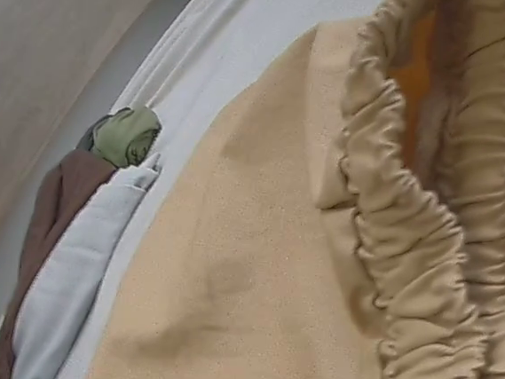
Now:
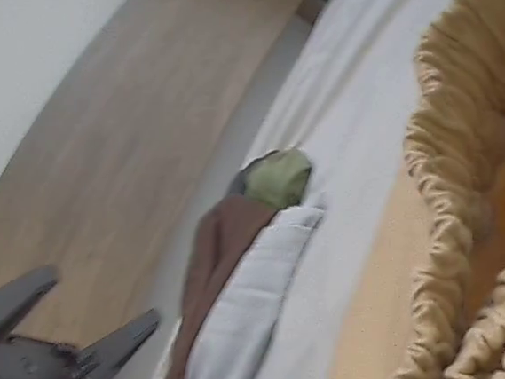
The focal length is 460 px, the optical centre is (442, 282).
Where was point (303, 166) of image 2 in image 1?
[150, 126]
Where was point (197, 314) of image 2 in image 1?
[29, 273]
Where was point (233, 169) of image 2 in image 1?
[86, 124]
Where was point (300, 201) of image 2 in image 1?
[139, 161]
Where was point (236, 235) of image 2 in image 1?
[74, 193]
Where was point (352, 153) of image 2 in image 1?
[193, 116]
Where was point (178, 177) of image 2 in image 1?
[37, 129]
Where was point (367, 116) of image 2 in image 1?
[214, 81]
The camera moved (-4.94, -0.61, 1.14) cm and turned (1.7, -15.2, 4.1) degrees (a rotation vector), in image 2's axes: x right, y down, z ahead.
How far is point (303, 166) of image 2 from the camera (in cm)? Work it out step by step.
In image 1: (150, 126)
Lens distortion: too large to triangulate
Depth ≈ 52.0 cm
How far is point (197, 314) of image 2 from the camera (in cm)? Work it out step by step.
In image 1: (29, 273)
Lens distortion: too large to triangulate
Depth ≈ 51.7 cm
